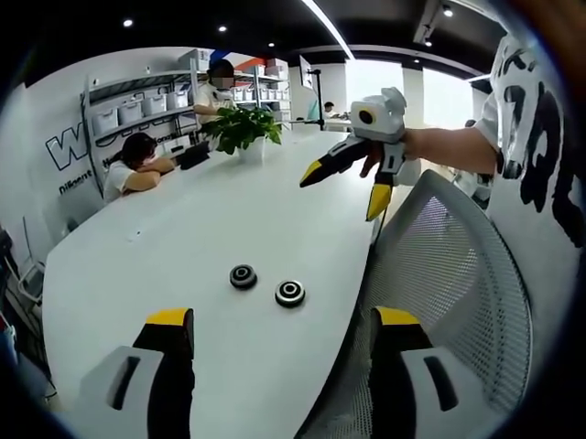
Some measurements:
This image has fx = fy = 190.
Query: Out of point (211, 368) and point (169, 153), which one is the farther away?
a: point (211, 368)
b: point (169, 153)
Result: b
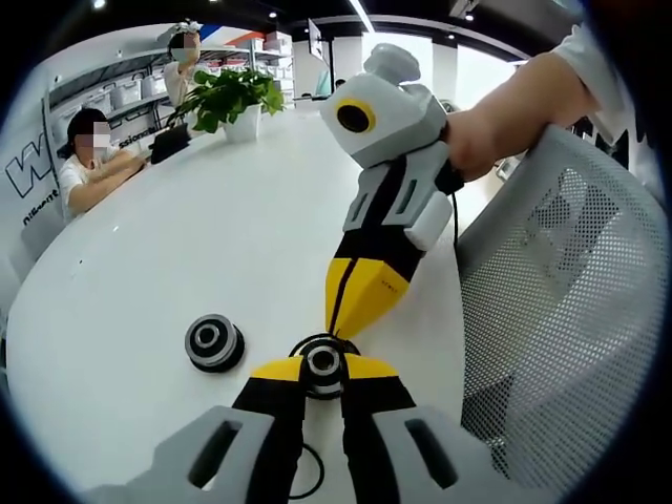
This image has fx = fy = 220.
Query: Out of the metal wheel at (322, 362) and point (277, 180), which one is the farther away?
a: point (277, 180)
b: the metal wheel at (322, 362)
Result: a
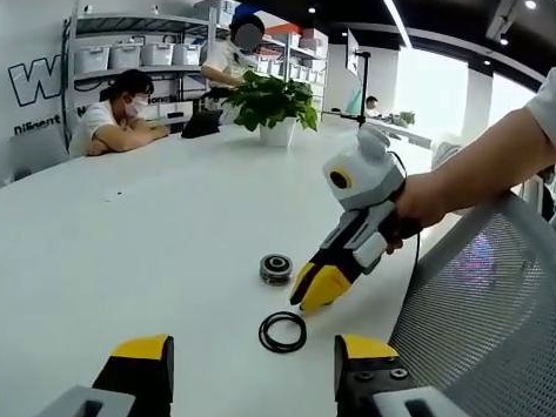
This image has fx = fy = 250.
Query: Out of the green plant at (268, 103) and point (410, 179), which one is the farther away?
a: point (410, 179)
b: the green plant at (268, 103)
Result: b
